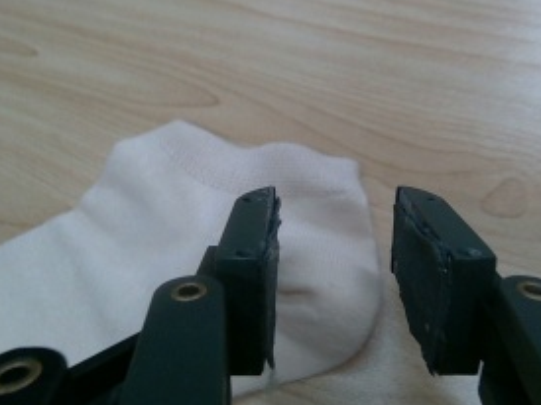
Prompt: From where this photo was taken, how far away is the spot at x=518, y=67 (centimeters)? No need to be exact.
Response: Around 14 cm.

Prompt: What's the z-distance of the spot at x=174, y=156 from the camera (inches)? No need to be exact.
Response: Around 6 in.

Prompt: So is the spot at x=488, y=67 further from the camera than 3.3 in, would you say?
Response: Yes.

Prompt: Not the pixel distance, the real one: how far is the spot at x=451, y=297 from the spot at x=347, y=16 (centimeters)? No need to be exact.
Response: Around 14 cm.

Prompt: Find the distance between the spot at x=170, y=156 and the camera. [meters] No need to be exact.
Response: Around 0.16 m.

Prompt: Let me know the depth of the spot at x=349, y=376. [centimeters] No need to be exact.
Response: Around 11 cm.

